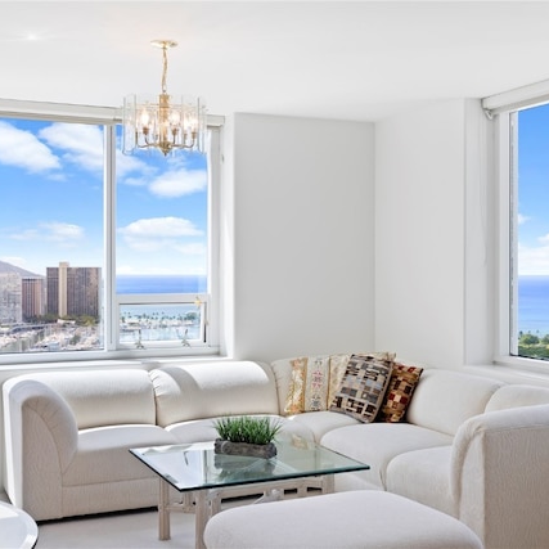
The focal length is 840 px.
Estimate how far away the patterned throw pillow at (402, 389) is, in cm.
520.3
